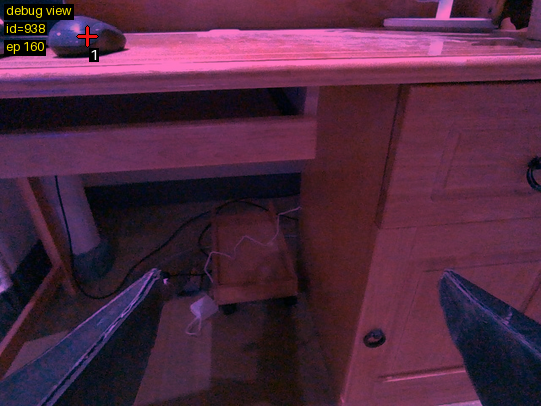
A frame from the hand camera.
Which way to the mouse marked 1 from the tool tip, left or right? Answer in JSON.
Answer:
{"value": "left"}
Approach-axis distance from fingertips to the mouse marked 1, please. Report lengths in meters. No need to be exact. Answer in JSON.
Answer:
{"value_m": 0.35}
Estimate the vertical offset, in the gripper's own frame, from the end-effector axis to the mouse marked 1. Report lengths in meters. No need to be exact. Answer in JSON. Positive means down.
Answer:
{"down_m": -0.05}
